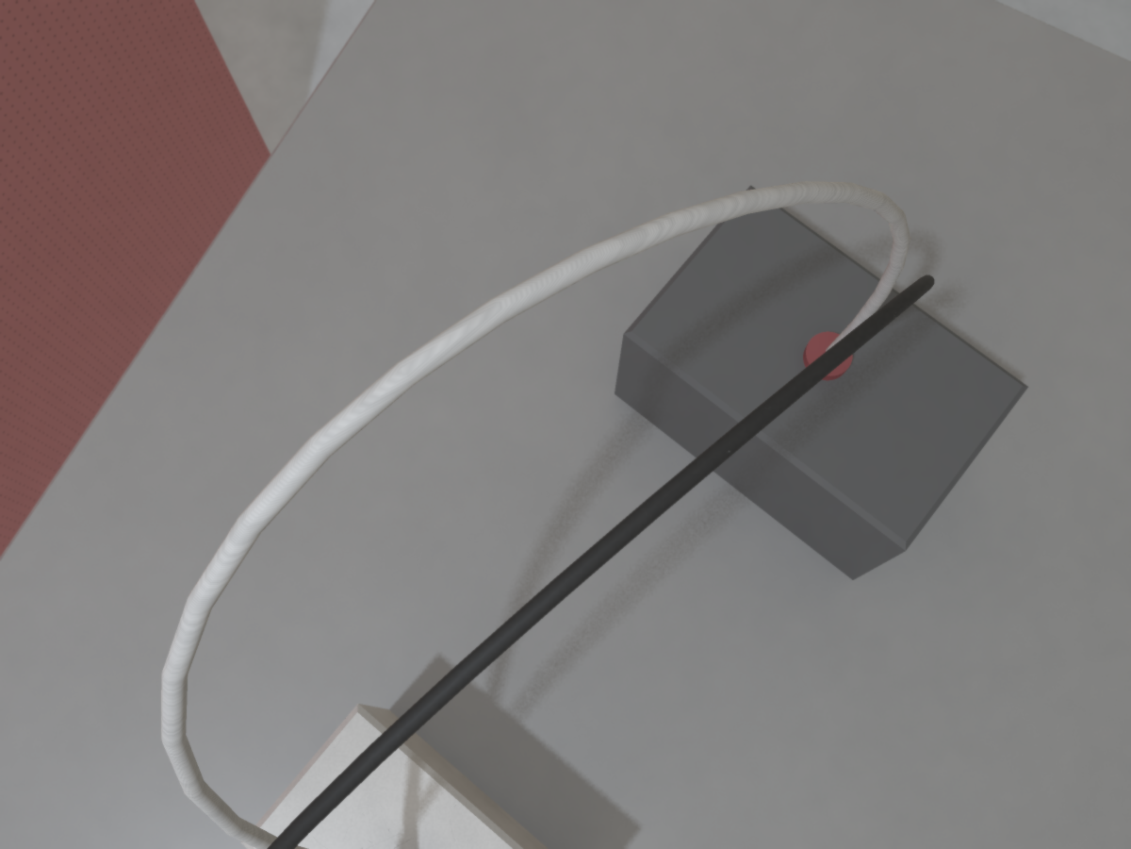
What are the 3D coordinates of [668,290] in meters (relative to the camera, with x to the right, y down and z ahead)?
(0.037, -0.048, 0.415)

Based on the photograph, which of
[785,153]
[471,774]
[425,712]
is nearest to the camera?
[425,712]

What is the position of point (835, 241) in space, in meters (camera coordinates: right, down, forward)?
(0.117, -0.079, 0.505)

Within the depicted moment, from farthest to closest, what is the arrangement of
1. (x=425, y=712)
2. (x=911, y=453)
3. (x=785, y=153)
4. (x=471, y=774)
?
(x=785, y=153) > (x=471, y=774) > (x=911, y=453) > (x=425, y=712)

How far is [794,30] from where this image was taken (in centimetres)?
53.2

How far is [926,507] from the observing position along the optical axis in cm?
39.5

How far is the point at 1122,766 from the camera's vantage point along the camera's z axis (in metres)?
0.448

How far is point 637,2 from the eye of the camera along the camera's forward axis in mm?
536

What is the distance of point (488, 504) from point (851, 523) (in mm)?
147

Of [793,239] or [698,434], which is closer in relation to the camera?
[793,239]

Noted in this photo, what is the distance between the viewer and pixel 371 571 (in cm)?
46.7

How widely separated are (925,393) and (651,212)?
157mm

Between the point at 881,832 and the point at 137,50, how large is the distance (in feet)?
2.806

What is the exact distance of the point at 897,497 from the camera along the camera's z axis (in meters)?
0.396

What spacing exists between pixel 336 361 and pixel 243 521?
12.35 inches

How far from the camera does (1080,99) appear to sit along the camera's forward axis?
523 millimetres

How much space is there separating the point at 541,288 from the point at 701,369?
0.743 ft

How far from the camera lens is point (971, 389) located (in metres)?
0.406

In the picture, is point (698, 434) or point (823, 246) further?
point (698, 434)

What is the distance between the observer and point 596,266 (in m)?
0.192

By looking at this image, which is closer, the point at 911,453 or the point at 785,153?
the point at 911,453

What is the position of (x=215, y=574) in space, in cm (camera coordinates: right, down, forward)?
(-5.6, 2.4, 18.6)

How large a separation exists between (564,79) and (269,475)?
218 millimetres
